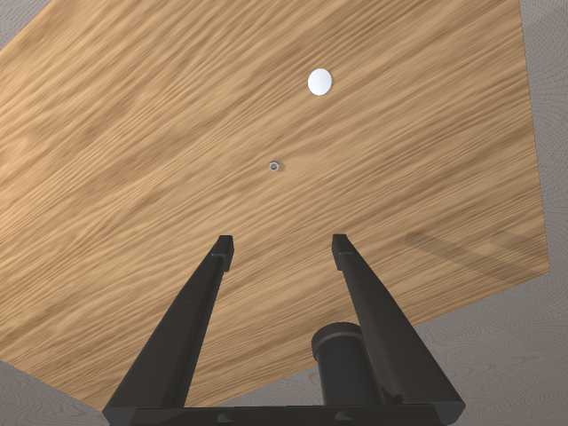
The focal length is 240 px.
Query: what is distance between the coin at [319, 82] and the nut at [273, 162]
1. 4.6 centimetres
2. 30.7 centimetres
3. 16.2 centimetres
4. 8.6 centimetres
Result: 4.
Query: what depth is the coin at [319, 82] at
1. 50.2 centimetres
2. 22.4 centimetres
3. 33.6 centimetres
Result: 2.
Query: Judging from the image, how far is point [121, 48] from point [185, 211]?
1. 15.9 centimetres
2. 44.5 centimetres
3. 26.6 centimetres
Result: 1.
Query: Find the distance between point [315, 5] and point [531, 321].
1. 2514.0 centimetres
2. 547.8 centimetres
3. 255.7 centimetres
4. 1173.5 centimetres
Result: 3.
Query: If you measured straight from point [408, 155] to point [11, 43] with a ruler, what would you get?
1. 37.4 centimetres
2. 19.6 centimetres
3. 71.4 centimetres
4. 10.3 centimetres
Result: 1.
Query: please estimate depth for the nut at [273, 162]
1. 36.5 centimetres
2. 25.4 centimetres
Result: 2.
